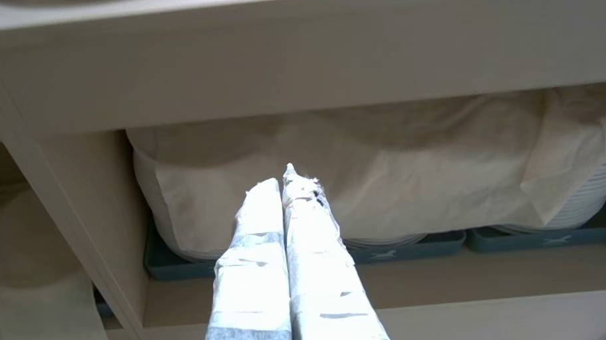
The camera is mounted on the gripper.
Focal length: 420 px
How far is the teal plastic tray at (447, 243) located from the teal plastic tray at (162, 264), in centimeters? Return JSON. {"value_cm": 47.8}
